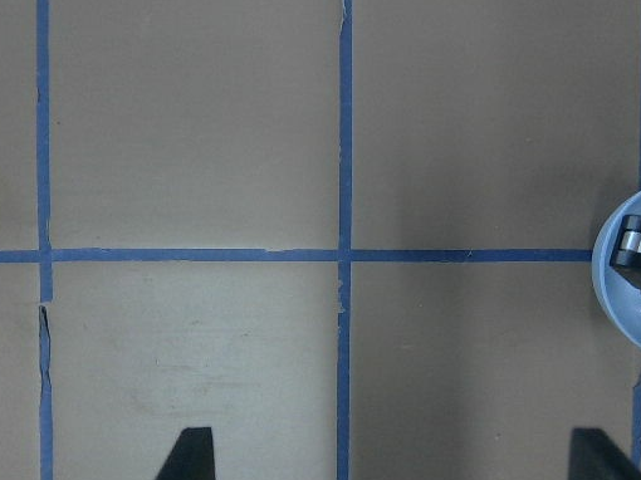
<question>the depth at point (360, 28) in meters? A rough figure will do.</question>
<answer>0.47m</answer>
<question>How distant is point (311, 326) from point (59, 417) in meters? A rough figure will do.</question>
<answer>0.22m</answer>
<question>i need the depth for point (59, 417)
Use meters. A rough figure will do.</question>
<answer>0.48m</answer>
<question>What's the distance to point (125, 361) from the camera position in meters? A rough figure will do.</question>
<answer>0.48m</answer>
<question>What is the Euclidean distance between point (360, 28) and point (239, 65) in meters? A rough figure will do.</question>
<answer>0.10m</answer>
